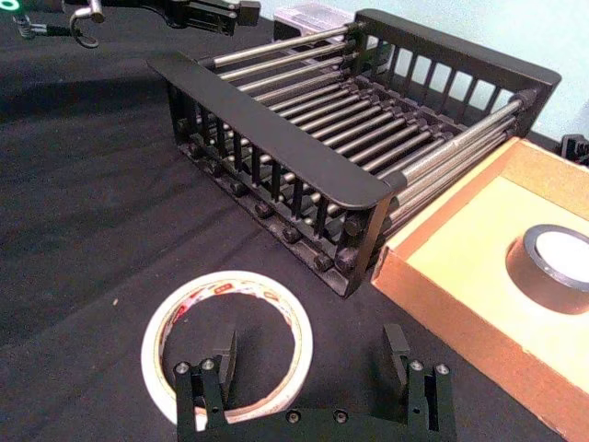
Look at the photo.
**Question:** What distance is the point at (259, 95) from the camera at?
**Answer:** around 37.9 centimeters

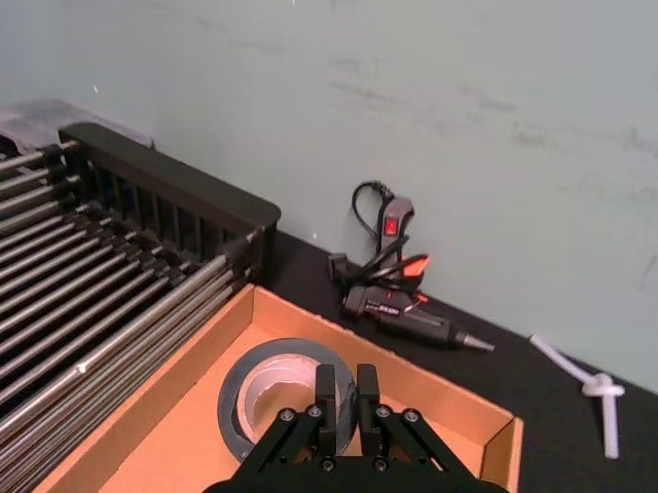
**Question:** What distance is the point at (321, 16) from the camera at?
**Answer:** around 29.6 centimeters

